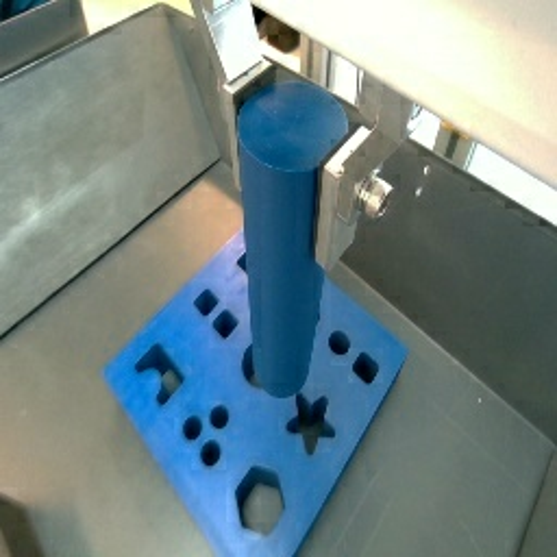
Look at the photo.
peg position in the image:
283,262
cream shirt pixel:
not in the image
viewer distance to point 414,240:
0.38 m
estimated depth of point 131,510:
0.33 m
